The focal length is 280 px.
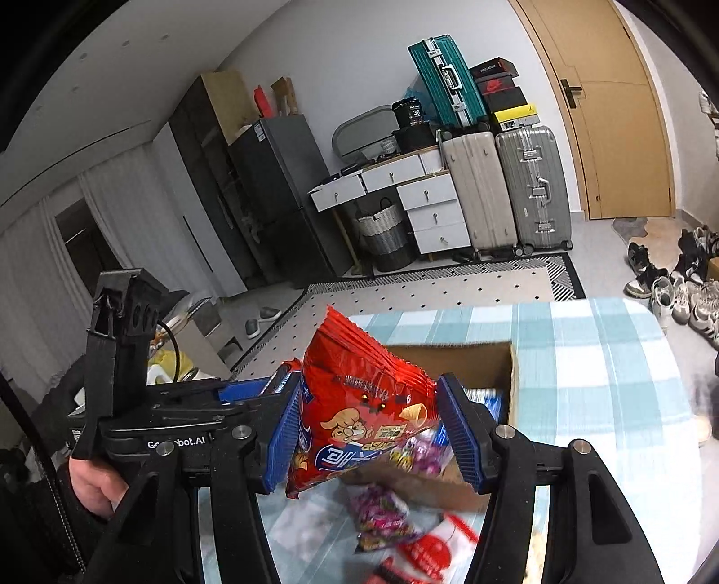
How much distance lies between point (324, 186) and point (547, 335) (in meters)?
1.672

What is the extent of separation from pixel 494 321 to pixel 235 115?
2503mm

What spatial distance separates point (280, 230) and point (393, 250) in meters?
0.937

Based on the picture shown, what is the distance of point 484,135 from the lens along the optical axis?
1.174 metres

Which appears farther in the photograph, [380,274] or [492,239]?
[380,274]

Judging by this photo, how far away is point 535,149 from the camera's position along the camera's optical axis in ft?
3.498

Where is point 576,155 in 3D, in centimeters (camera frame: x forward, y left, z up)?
(127.7, -140.4, 106.0)

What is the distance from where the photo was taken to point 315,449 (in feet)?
0.333

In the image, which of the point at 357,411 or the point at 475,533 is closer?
the point at 357,411

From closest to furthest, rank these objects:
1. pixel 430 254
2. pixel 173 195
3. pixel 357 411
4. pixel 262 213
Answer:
pixel 357 411 → pixel 430 254 → pixel 262 213 → pixel 173 195

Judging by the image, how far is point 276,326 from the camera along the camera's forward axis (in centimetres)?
189.9

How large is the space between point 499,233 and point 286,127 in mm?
1679

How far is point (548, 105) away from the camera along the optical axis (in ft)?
3.813

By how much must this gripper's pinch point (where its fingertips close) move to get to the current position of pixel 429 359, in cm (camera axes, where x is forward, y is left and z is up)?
(18.2, -6.5, -2.2)

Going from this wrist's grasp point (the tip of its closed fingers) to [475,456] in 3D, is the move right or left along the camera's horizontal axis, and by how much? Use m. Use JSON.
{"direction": "right", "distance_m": 0.028}

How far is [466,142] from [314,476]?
5.164 feet

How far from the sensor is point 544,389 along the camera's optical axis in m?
0.290

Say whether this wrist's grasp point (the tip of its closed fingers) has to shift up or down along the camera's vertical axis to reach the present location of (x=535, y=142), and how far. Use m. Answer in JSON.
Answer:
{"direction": "up", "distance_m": 0.896}

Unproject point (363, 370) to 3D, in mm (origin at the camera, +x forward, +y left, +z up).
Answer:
(101, 3, -23)

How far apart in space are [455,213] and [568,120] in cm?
113.5

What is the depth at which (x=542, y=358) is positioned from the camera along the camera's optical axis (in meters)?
0.330

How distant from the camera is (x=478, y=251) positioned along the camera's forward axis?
159.1 cm

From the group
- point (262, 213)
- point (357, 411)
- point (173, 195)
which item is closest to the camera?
point (357, 411)

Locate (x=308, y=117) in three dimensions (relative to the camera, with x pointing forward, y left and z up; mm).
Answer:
(1829, 525, 1582)

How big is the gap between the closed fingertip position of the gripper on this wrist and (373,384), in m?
0.029

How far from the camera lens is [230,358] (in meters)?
1.723

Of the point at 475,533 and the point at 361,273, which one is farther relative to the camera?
the point at 361,273
